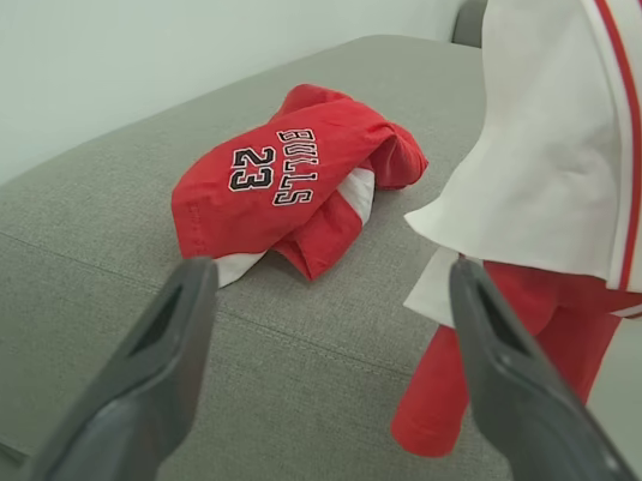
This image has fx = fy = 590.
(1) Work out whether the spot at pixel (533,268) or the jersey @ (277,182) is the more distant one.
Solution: jersey @ (277,182)
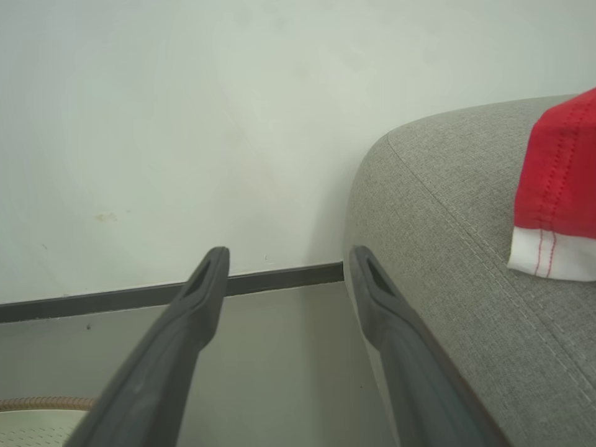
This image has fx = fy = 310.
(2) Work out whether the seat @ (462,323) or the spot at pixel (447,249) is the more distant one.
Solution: spot at pixel (447,249)
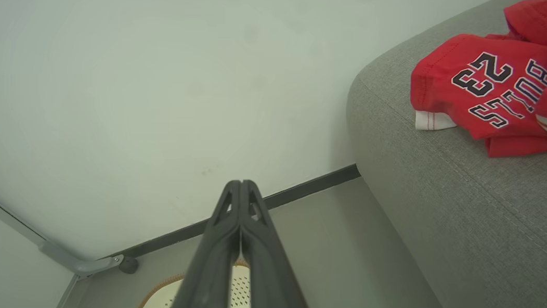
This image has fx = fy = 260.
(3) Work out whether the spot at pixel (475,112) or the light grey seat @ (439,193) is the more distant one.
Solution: light grey seat @ (439,193)
